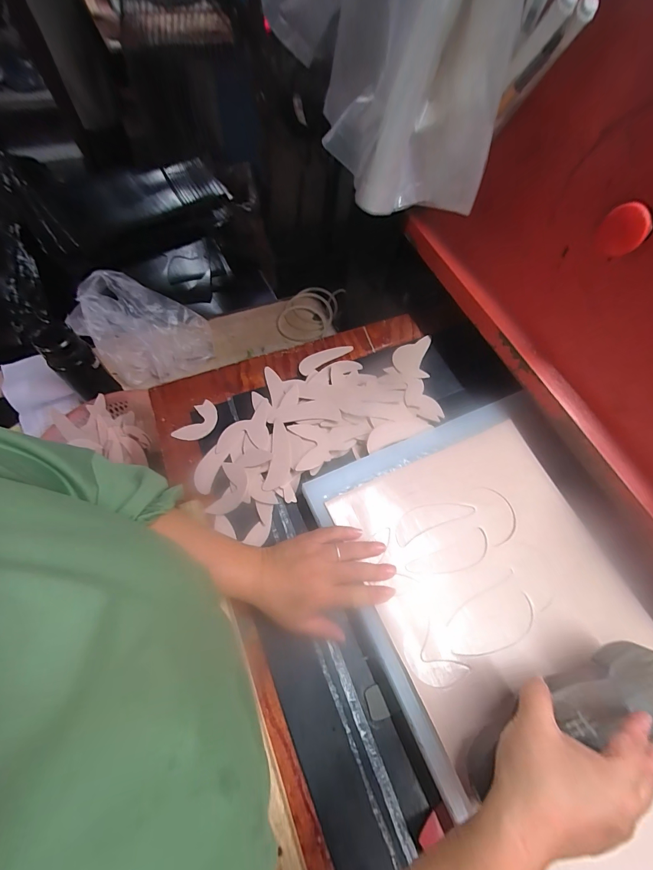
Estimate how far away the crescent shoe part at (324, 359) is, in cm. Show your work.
Edge pixels: (301, 374), (351, 346)
Actual size ≈ 9.2 cm
Size in pixels = √((351 - 301)² + (374 - 346)²) = 57 px
Focal length ≈ 350 px
Distance = focal length × actual size / size in pixels = 350 × 9.2 / 57 = 56.5 cm
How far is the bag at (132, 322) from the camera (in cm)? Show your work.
Edge pixels: (94, 271), (187, 375)
Actual size ≈ 32.1 cm
Size in pixels = √((187 - 94)² + (375 - 271)²) = 140 px
Distance = focal length × actual size / size in pixels = 350 × 32.1 / 140 = 80.2 cm
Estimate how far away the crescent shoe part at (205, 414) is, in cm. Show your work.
Edge pixels: (211, 402), (178, 439)
Actual size ≈ 7.0 cm
Size in pixels = √((211 - 178)² + (439 - 402)²) = 50 px
Distance = focal length × actual size / size in pixels = 350 × 7.0 / 50 = 49.0 cm
